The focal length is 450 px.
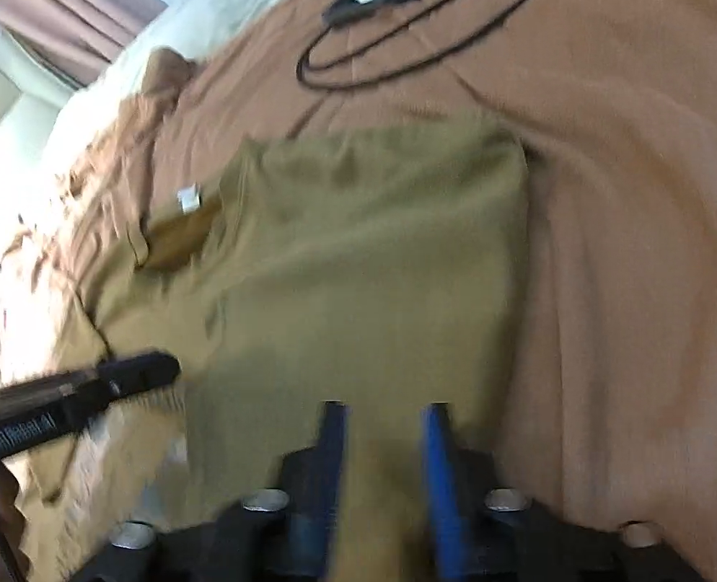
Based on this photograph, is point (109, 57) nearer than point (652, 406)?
No

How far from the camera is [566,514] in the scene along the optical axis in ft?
0.418

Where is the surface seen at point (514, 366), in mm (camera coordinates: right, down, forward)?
(59, 29, 163)

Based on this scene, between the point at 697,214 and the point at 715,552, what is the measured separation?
0.398 ft

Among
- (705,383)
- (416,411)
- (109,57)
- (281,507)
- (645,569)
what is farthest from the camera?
(109,57)

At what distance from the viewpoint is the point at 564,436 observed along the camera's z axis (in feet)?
0.461

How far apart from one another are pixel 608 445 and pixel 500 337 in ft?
0.189

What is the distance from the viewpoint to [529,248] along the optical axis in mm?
179

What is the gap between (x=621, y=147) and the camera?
164mm

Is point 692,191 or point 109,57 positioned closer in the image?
point 692,191

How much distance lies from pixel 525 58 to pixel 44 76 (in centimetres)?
179.5

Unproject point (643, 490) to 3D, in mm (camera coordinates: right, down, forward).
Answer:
(92, 65, 114)

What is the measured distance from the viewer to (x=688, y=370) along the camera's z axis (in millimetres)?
120

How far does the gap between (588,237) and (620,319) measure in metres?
0.037

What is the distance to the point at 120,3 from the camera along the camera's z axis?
3.713 feet

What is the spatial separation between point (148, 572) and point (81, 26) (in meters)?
1.707

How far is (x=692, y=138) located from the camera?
0.460 feet

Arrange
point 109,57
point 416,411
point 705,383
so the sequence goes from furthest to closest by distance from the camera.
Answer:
point 109,57 → point 416,411 → point 705,383

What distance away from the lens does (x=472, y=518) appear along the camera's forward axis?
7.5 centimetres

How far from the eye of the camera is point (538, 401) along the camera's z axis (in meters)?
0.152

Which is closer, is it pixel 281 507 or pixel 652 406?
pixel 281 507

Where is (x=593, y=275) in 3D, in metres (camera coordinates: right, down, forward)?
(0.090, -0.006, 0.156)
